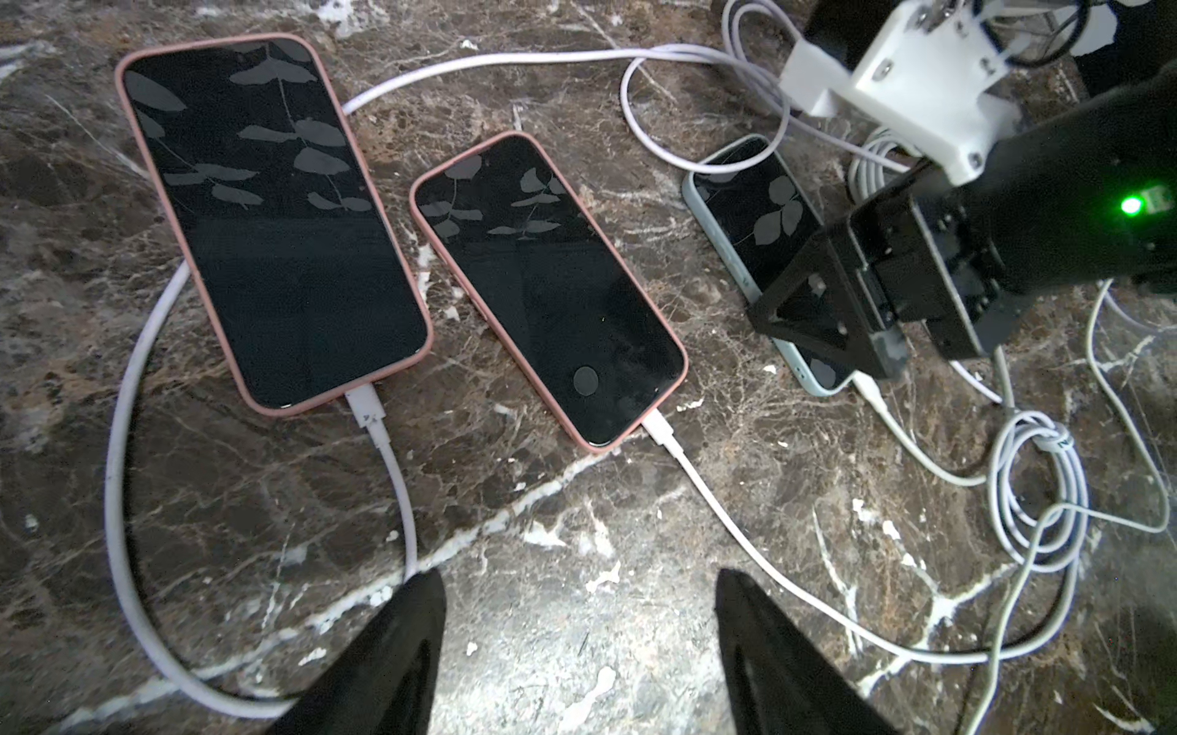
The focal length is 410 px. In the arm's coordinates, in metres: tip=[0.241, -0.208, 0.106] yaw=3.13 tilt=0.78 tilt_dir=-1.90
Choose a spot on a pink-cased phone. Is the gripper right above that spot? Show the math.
Pink-cased phone: pixel (414, 358)
Where the gripper would land: (514, 536)
Gap right in the image ≈ -0.047 m
Gap up in the image ≈ 0.070 m
Image right, in the arm's axes = (cos(yaw), sin(yaw)) = (cos(3.13), sin(3.13)) = (-1.000, 0.012)
Image up, in the arm's axes = (-sin(yaw), cos(yaw)) = (-0.012, -1.000)
Move = gap right * image right + gap up * image up = -0.047 * (-1.000, 0.012) + 0.070 * (-0.012, -1.000) = (0.046, -0.071) m
New position = tip + move = (0.241, -0.208) + (0.046, -0.071) = (0.287, -0.279) m
Distance to move = sqrt(0.046^2 + (-0.071)^2) = 0.085 m
Lined up (within 0.02 m)? 0.085 >= 0.02, so no
